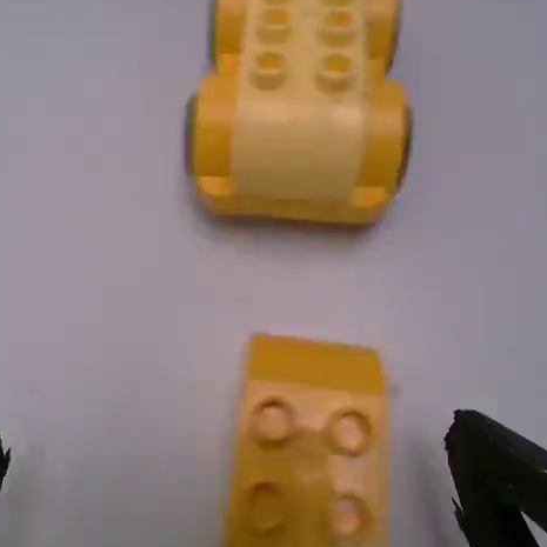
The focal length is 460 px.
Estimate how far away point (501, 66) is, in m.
0.166
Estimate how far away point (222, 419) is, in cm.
12.0
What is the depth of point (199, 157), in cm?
12.4
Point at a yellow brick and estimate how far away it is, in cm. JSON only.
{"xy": [309, 457], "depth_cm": 9.3}
